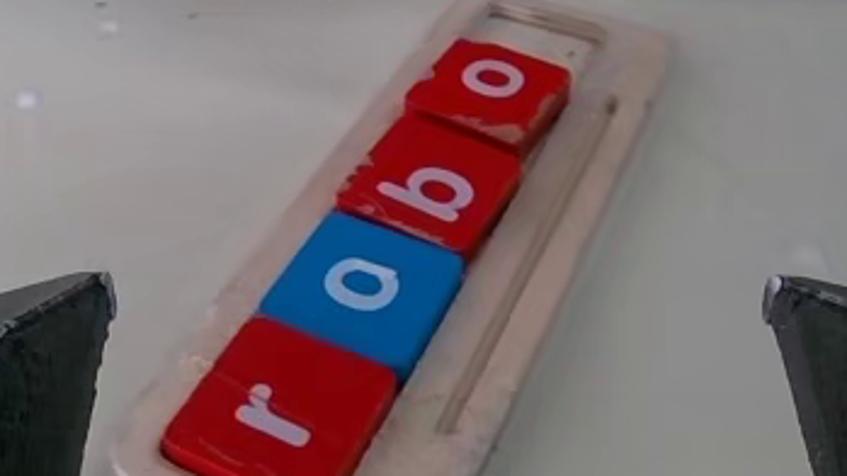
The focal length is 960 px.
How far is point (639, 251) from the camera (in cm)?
20.5
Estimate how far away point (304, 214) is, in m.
0.207
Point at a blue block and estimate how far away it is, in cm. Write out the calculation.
Pixel: (367, 290)
Endpoints: (297, 256), (441, 321)
Size in the image = √((441 - 297)² + (321 - 256)²) = 158 px
Real size ≈ 3.1 cm
Distance from the camera = focal length × real size / size in the image = 960 × 3.1 / 158 = 18.8 cm
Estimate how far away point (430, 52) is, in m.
0.251
